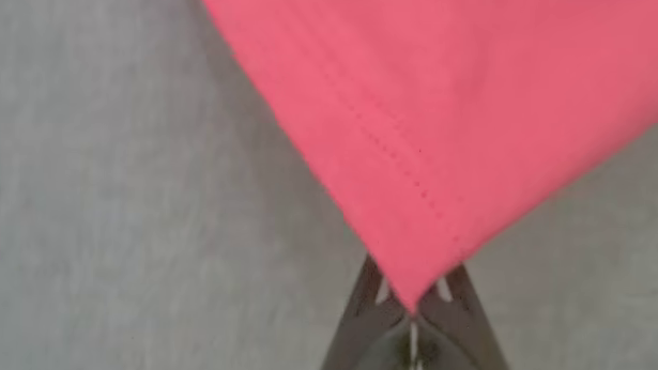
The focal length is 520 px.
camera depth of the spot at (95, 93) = 16.5 centimetres
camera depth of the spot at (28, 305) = 16.0 centimetres
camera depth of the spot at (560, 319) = 18.5 centimetres
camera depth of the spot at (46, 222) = 16.1 centimetres
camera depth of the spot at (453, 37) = 14.4 centimetres
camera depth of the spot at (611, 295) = 18.9 centimetres
